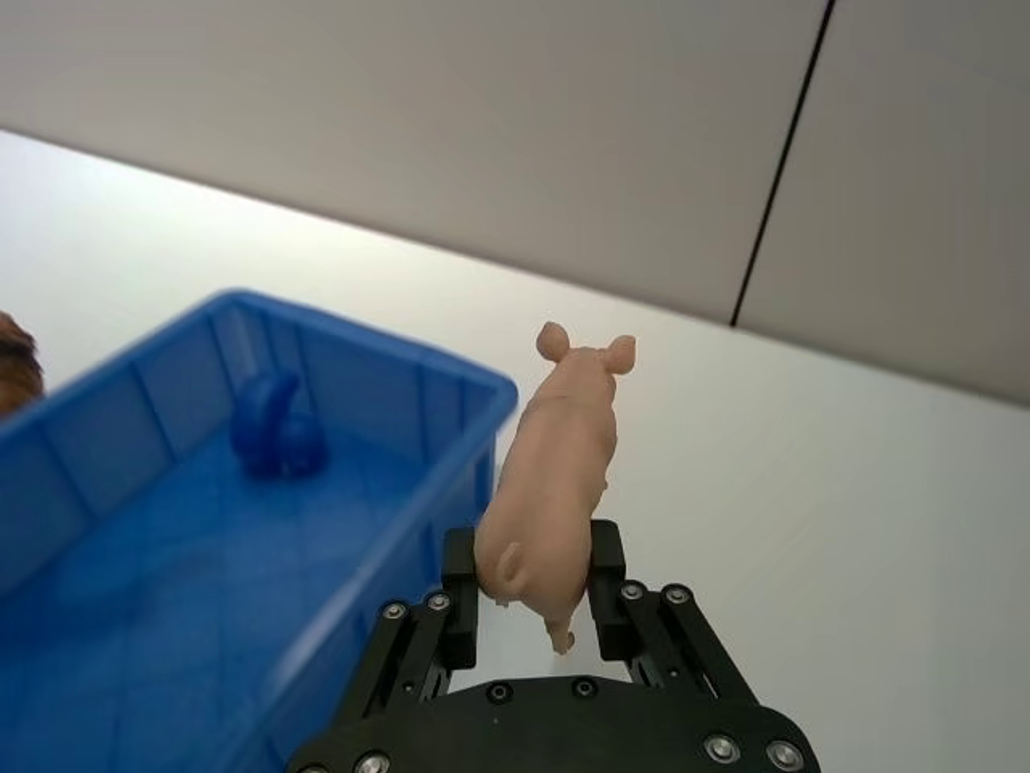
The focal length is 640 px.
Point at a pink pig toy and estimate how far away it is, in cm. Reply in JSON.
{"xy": [535, 530], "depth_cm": 15.8}
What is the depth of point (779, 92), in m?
0.375
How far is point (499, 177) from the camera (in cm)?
48.7
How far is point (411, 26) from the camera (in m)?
0.451
